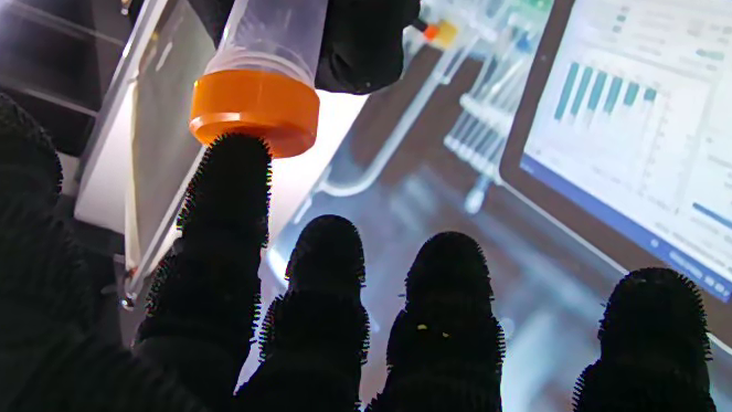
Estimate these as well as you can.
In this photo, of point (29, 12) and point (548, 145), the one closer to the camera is point (548, 145).
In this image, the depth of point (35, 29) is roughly 419 cm.
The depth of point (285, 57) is 17 cm.
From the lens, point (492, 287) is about 84 cm away.
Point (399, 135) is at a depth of 106 cm.
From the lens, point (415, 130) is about 104 cm away.
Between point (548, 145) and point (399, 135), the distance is 29 cm.
